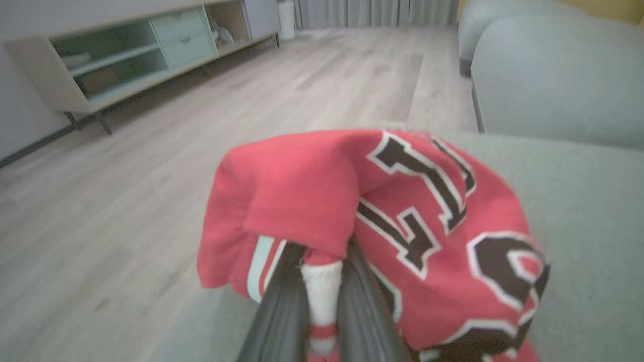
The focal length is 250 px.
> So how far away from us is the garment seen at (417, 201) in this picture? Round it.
Around 10 cm.
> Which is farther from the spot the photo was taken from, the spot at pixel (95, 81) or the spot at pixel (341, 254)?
The spot at pixel (95, 81).
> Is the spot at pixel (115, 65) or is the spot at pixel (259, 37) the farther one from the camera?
The spot at pixel (259, 37).
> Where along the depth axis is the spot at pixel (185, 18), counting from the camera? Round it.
Around 154 cm.
